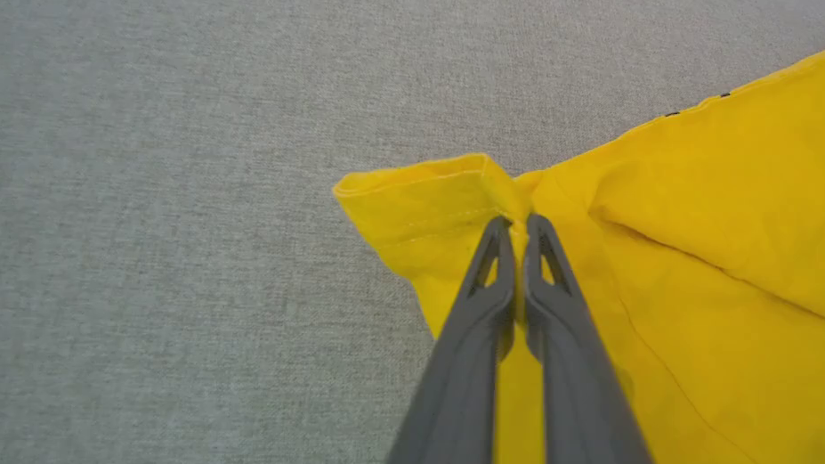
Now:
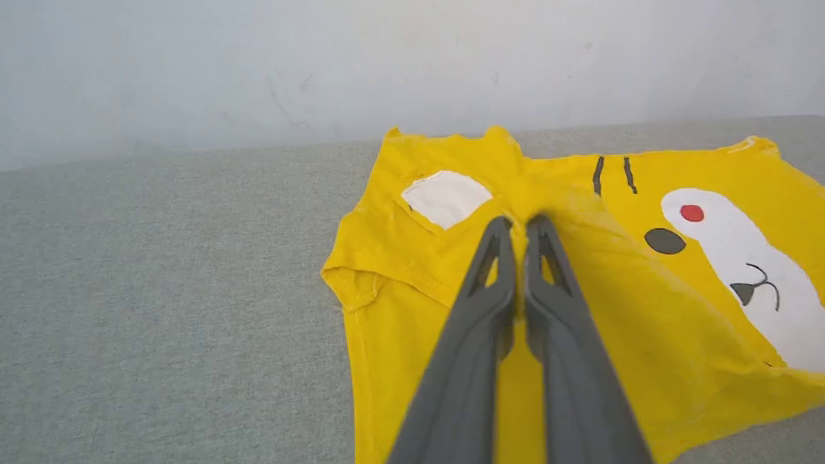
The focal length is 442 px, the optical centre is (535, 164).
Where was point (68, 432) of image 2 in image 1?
[46, 11]
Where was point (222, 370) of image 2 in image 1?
[227, 1]
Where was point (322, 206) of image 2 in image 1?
out of view
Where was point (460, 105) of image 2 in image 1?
out of view
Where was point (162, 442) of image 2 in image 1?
[145, 43]
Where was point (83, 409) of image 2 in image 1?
out of view
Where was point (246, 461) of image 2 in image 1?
[234, 84]
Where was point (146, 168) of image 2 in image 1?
out of view
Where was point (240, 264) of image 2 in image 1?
out of view
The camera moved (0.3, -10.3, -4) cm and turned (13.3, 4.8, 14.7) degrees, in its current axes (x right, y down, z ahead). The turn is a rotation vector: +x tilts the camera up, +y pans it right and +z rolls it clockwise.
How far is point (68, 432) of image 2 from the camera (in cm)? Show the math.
Match in image 1: (46, 11)
Lens distortion: too large to triangulate
Depth by eye ≈ 20.4 cm
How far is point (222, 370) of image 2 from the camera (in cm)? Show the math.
Match in image 1: (227, 1)
Lens distortion: small
With the camera's turn undone = (227, 1) rotated by (-13.3, -4.8, -14.7) degrees = (162, 191)
Parallax in y = 191 - 370 = -179 px
Pixels from centre = 191 - 164 = 27 px
Depth = (focal length · move down - pixels from centre · move ahead) / parallax = (442 · (-10.3) - 27 · (-4)) / (-179) = (-4552.6 - (-108)) / (-179) = -4444.6 / (-179) = 24.8 cm
